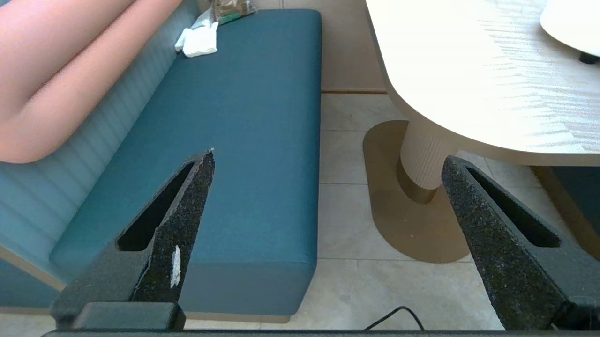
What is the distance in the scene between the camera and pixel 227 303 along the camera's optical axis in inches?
28.47

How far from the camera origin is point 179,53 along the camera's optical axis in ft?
3.410

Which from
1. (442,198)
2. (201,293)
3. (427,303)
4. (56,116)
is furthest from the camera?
(442,198)

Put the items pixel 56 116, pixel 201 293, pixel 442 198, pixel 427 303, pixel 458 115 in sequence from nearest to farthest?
pixel 458 115, pixel 56 116, pixel 201 293, pixel 427 303, pixel 442 198

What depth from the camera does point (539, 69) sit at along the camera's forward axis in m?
0.434

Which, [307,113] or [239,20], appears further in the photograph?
[239,20]

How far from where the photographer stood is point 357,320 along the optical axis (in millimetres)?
886

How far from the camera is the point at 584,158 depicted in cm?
33.3

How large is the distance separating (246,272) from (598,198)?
1.107 metres

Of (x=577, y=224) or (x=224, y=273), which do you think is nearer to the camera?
(x=224, y=273)

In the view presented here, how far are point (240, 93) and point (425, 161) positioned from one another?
62.2cm

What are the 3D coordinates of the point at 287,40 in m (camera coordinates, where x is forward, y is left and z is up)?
(1.066, 0.043, 0.460)

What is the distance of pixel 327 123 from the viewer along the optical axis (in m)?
1.436

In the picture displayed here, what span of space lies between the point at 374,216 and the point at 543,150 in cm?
79.4

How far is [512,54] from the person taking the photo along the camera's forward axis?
0.462 meters

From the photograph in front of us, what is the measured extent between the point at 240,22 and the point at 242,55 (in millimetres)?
254

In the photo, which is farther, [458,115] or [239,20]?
[239,20]

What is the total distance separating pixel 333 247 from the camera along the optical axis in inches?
40.68

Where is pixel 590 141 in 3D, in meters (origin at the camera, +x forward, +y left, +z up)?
(0.338, -0.326, 0.034)

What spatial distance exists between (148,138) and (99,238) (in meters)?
0.282

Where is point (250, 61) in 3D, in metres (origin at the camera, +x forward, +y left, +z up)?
(0.981, 0.159, 0.359)

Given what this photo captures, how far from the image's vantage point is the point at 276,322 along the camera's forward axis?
0.866 m

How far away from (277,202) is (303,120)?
262mm
